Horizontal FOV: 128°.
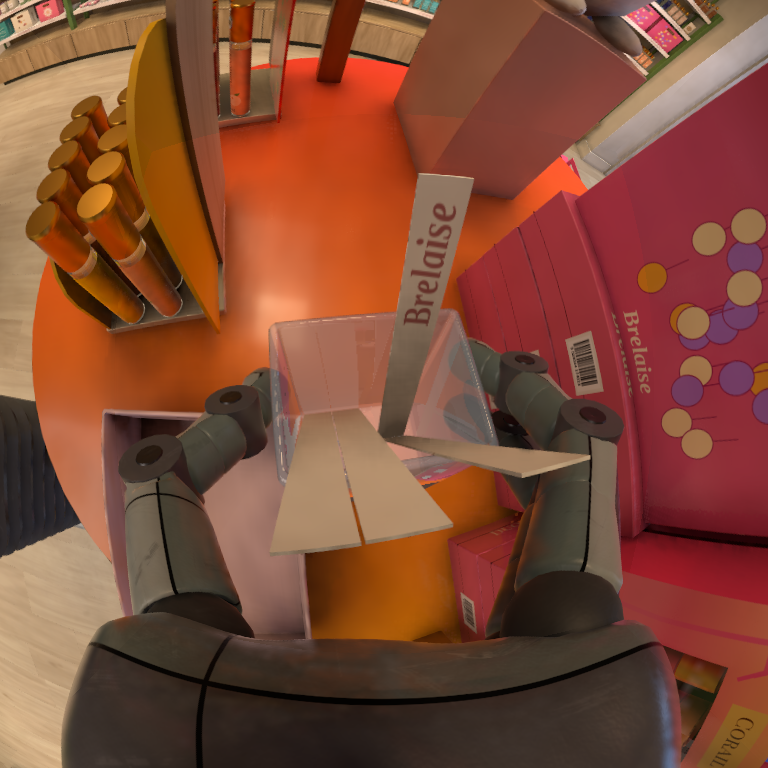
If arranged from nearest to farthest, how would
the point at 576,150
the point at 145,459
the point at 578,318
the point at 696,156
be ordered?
the point at 145,459, the point at 696,156, the point at 578,318, the point at 576,150

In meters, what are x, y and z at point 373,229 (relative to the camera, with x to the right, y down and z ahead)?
(-0.011, -0.157, 0.326)

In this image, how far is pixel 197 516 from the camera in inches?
2.49

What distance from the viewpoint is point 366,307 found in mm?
312

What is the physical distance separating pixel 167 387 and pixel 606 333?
331 millimetres

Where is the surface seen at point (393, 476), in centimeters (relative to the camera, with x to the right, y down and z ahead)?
(0.2, 2.1, 7.5)

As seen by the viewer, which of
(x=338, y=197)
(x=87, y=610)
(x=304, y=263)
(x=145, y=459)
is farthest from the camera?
(x=87, y=610)

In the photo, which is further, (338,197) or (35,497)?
(35,497)

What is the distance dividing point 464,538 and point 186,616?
0.964ft

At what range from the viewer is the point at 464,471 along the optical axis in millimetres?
317

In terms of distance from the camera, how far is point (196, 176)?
0.510 feet

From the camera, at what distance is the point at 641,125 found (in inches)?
61.97

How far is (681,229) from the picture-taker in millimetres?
122

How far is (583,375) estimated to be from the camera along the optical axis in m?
0.205

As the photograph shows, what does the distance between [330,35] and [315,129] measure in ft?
0.461

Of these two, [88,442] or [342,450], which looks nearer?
[342,450]

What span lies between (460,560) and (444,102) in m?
0.446

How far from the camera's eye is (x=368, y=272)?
0.317 meters

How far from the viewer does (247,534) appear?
0.251 metres

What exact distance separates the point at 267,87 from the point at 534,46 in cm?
32.7

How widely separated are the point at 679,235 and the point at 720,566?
0.176 metres

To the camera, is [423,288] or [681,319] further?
[681,319]

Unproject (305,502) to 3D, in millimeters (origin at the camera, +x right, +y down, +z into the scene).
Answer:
(-16, 23, 64)
